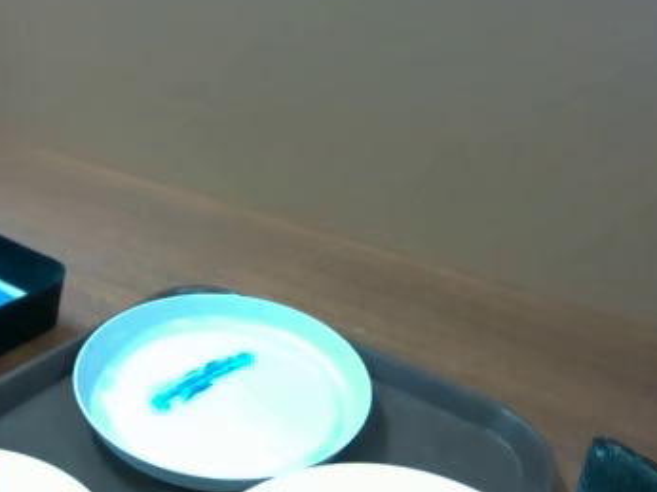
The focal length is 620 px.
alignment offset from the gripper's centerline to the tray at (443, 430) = 10.1 centimeters right, 20.5 centimeters down
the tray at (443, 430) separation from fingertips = 33.0 centimeters
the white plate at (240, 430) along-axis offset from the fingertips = 21.4 centimeters
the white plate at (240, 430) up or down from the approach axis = down
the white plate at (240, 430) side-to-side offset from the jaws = 2.7 centimeters left
